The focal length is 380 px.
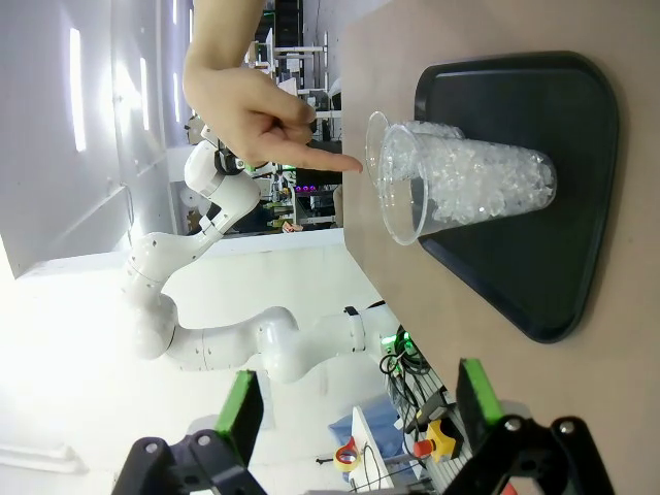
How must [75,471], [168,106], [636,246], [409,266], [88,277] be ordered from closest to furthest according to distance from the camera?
[636,246]
[409,266]
[88,277]
[75,471]
[168,106]

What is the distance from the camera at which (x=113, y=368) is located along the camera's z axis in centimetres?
150.6

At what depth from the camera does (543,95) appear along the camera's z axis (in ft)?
0.98

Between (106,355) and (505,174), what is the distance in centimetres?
172.9

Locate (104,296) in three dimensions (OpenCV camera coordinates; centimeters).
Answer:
(-92.6, 15.6, 141.9)

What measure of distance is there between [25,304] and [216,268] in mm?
980

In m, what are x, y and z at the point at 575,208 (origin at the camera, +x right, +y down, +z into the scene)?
(0.233, -0.047, 0.289)

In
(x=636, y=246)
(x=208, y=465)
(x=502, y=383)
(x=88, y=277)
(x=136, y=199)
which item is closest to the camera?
(x=208, y=465)

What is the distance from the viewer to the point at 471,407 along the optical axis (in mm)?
113

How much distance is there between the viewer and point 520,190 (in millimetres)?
277

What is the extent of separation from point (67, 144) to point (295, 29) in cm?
383.5

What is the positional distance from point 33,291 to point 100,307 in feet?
1.22

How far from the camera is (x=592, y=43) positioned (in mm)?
215

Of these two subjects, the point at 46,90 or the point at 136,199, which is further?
the point at 136,199

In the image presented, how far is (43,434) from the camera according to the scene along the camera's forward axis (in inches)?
59.61

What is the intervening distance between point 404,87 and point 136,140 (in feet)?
14.25

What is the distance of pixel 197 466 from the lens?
0.09 metres

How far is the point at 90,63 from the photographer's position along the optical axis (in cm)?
299.1

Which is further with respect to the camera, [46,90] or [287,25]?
[287,25]

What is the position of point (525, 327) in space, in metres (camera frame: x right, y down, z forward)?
(0.227, 0.075, 0.374)

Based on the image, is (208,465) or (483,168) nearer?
(208,465)

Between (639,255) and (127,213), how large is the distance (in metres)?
4.64

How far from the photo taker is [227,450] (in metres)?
0.09
